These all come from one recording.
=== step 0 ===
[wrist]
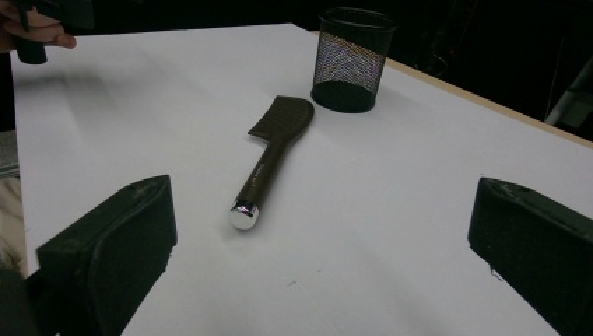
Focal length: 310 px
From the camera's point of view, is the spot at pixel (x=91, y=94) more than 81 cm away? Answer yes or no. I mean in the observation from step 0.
No.
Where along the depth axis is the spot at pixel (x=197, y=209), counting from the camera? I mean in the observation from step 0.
22.0 cm.
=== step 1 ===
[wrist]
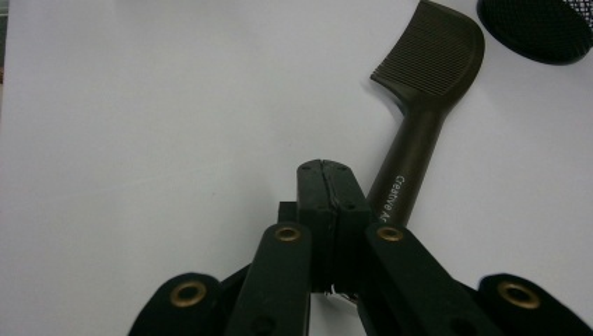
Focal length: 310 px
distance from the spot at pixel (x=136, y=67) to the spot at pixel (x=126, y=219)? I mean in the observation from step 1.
8.4 cm.
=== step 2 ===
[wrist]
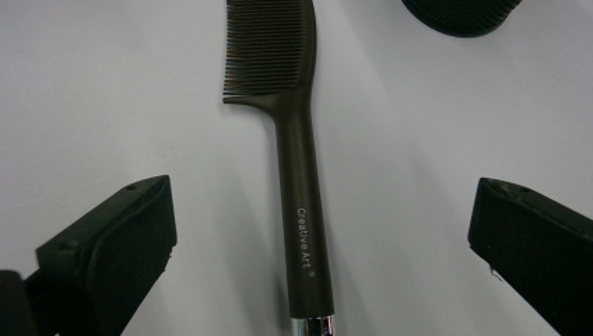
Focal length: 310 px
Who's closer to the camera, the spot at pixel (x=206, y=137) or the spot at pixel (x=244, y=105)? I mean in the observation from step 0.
The spot at pixel (x=206, y=137).
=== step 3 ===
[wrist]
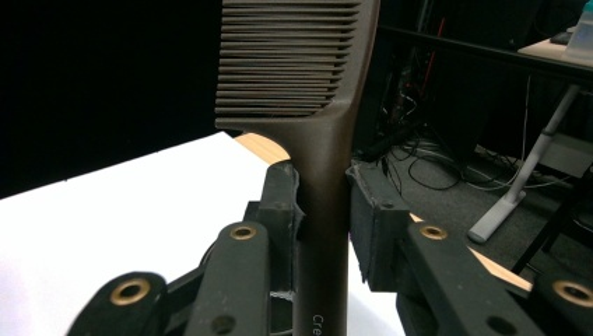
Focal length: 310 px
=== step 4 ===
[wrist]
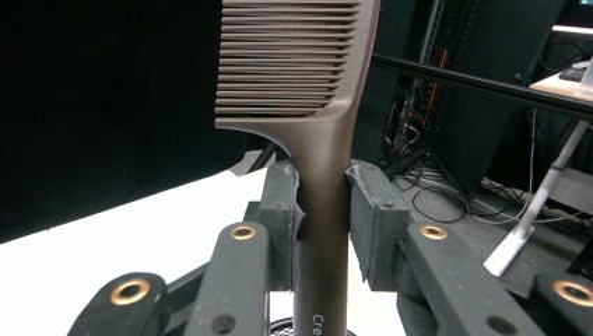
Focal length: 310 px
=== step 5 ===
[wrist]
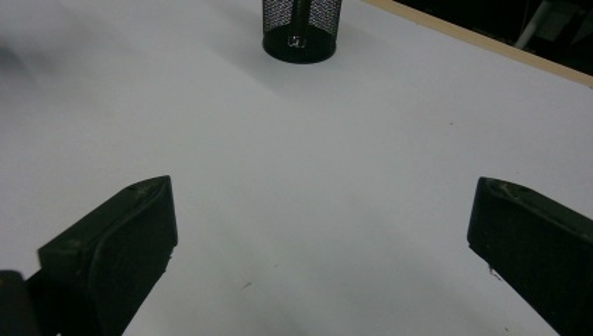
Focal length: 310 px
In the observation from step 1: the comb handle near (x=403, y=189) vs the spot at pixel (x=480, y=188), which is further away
The spot at pixel (x=480, y=188).
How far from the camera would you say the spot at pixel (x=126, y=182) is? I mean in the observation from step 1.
12.9 cm.
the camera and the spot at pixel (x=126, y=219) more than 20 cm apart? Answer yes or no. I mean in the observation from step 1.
No.
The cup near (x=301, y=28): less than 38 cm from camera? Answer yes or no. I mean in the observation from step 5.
Yes.
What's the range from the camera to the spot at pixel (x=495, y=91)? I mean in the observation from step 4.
76.7 cm.
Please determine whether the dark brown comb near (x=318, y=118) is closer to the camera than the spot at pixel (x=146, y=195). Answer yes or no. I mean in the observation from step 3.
Yes.
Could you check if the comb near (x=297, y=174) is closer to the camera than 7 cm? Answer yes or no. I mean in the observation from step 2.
No.
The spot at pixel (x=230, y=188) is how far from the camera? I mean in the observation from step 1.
13.4 cm.
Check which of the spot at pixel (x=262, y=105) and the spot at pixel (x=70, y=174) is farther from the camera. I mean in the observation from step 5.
The spot at pixel (x=262, y=105).
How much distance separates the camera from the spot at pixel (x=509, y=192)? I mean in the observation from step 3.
137.3 cm.
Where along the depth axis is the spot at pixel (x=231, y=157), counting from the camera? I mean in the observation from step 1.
14.2 cm.
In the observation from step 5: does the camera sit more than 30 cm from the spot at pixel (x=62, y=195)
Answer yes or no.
No.
